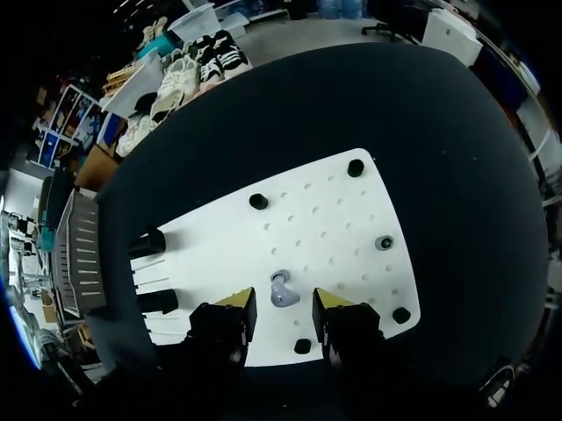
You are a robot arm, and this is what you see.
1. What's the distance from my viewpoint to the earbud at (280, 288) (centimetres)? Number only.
10.8
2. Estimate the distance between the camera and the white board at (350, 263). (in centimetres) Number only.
12.8
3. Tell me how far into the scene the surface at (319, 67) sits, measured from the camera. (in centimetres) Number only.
17.2
